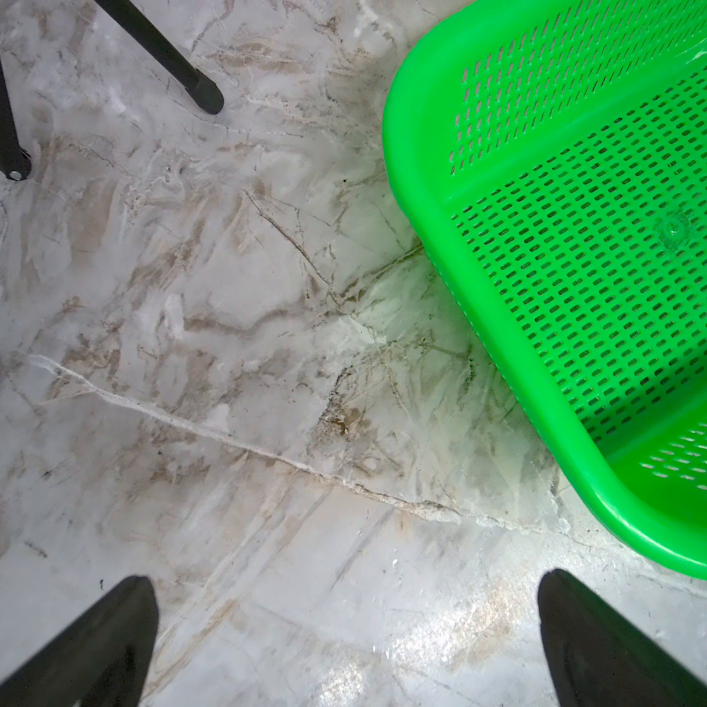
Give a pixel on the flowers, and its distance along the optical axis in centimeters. I can't spot any flowers.
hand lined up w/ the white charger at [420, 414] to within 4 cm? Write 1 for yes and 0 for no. This image doesn't seem to have a white charger in it.
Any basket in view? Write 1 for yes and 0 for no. 1
